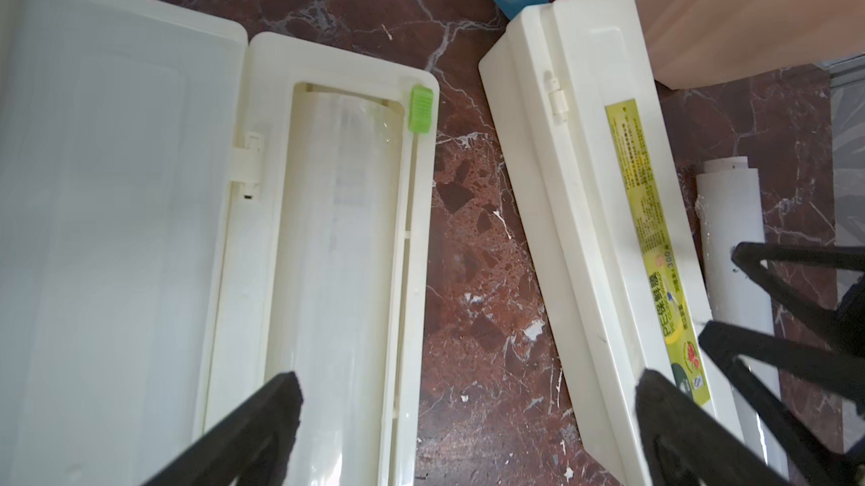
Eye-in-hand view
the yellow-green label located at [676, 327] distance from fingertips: 20.7 cm
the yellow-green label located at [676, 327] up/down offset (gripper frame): 9.4 cm down
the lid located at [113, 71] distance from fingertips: 16.9 cm
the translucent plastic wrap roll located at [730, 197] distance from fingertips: 38.1 cm
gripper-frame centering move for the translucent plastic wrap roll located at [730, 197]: 27.6 cm right, 7.0 cm down
